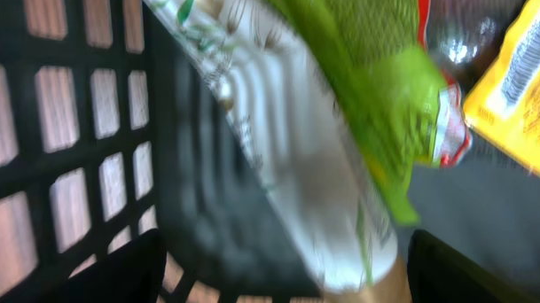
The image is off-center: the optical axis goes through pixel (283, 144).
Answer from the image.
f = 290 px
From the gripper's fingertips, what is the position of the packet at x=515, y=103, in cm? Axes: x right, y down, z forward.
Answer:
9.9, -5.1, 2.5
